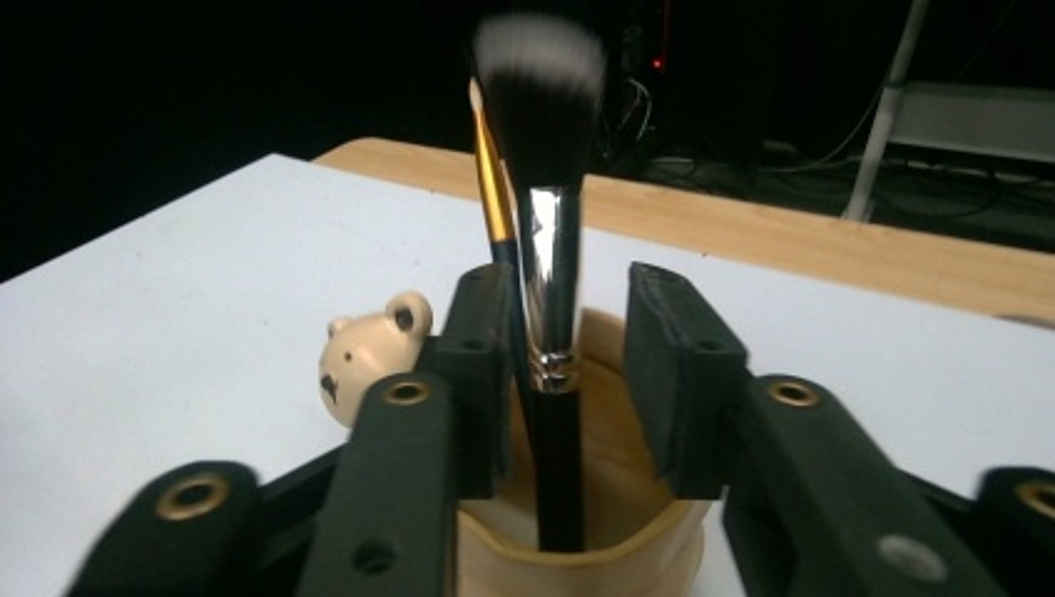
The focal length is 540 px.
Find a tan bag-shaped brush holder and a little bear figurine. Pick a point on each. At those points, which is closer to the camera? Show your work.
Tan bag-shaped brush holder: pixel (638, 560), depth ~ 8.1 cm
Little bear figurine: pixel (371, 349), depth ~ 10.5 cm
Compare the depths: 8.1 < 10.5
Answer: tan bag-shaped brush holder
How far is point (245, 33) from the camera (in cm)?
111.0
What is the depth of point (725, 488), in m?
0.08
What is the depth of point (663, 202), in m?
0.38
